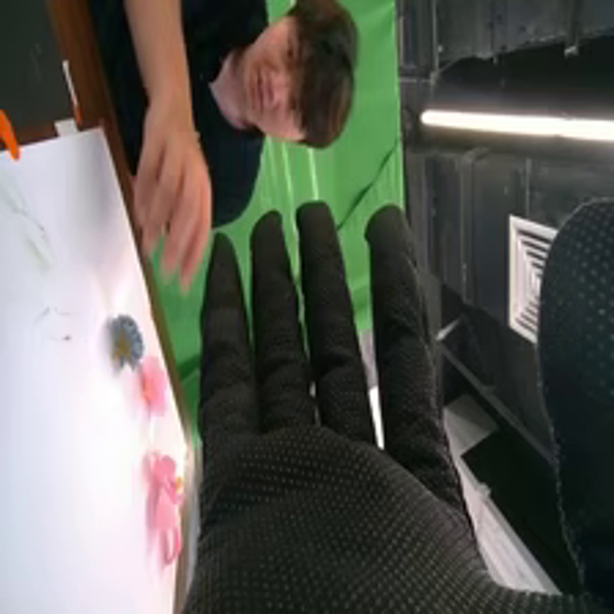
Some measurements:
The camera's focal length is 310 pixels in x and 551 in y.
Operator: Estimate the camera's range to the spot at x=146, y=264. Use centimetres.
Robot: Around 45.8 centimetres
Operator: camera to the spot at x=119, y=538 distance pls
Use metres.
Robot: Around 0.267 metres
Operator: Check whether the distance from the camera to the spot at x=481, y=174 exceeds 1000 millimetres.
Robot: Yes
